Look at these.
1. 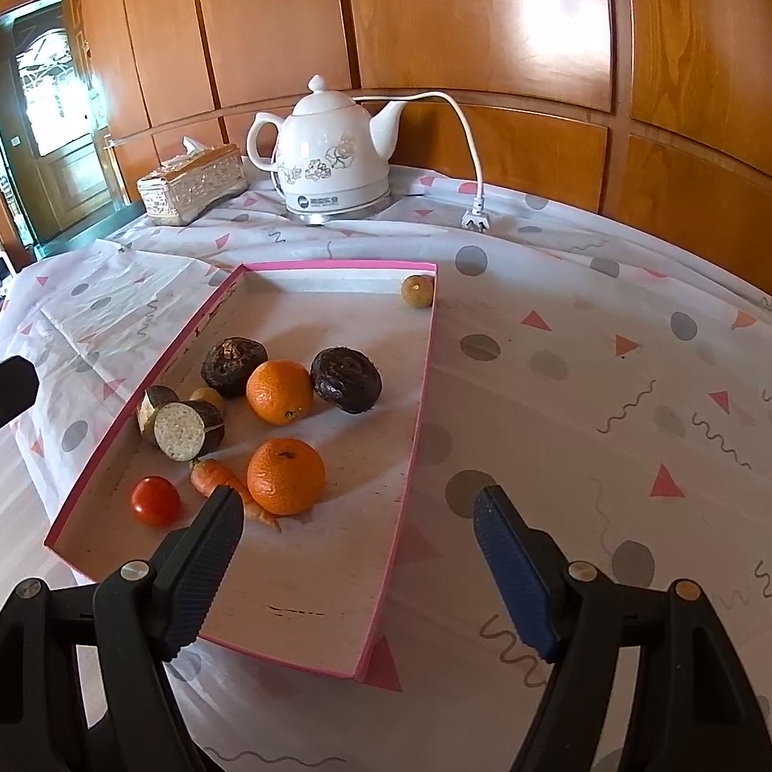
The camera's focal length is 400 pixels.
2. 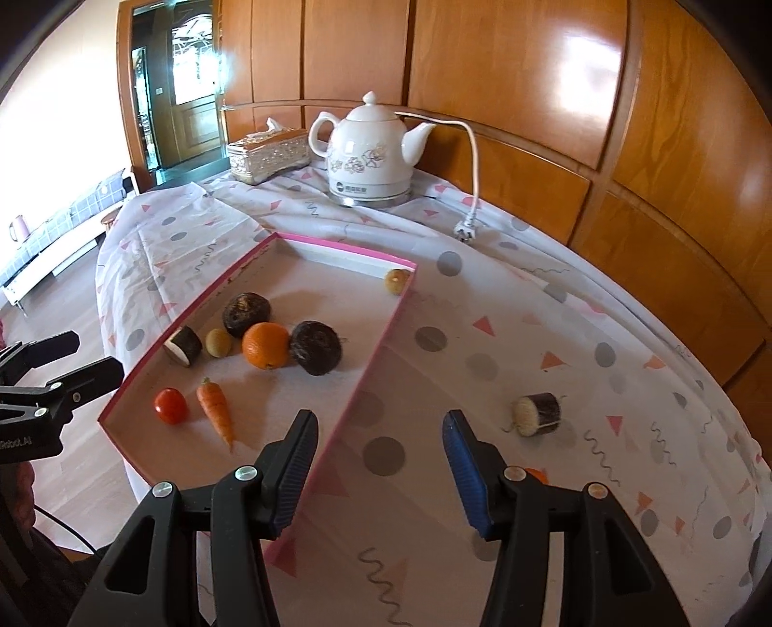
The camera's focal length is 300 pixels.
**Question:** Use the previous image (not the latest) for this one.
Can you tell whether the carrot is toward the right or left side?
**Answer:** left

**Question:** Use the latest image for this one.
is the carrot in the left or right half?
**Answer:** left

